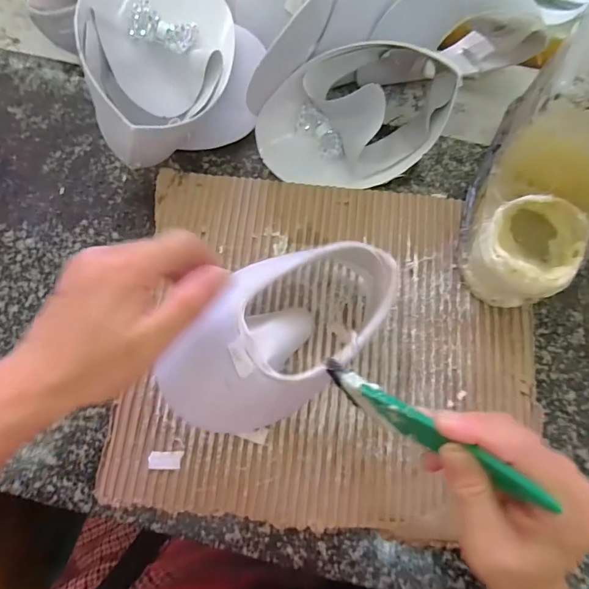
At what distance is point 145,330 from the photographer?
7.16 inches

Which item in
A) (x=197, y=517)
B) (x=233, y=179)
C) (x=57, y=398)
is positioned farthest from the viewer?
(x=233, y=179)

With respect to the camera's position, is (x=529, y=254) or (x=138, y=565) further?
(x=138, y=565)

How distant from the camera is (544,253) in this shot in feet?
1.031

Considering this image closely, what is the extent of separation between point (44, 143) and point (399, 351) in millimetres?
380

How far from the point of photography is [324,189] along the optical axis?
14.06 inches

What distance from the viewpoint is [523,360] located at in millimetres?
320

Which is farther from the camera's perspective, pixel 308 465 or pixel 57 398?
pixel 308 465

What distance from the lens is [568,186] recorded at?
0.298 meters

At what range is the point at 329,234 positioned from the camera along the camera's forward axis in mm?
347

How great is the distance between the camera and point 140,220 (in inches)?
14.16

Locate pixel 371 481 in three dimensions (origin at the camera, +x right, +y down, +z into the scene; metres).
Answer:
(0.057, 0.139, 0.298)

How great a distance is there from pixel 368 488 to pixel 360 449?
27 mm

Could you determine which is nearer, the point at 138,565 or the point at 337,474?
the point at 337,474

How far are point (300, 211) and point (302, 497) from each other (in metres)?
0.231

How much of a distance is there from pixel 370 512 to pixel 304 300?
16.7cm

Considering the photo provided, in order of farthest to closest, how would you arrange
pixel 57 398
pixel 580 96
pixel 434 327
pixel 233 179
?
1. pixel 233 179
2. pixel 434 327
3. pixel 580 96
4. pixel 57 398

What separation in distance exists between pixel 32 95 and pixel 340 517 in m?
0.478

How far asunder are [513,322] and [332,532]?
0.714 ft

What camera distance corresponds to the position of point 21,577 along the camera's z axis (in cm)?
47.0

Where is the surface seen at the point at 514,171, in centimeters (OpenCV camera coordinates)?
(17.2, -9.6, 31.2)

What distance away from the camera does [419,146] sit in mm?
354

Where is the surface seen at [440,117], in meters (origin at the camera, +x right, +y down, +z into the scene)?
(0.125, -0.152, 0.342)
